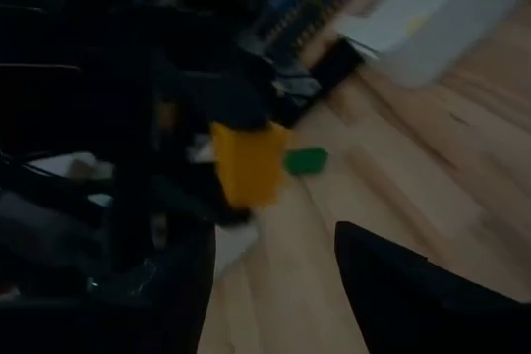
(1) Is it true that the green block at pixel column 305, row 161 is closer to the camera than the yellow block at pixel column 248, row 150?
Solution: no
(2) Cutting a taut straight cable from the camera to each object, which object, the green block at pixel column 305, row 161 or the yellow block at pixel column 248, row 150, gets the longer cable?
Solution: the green block
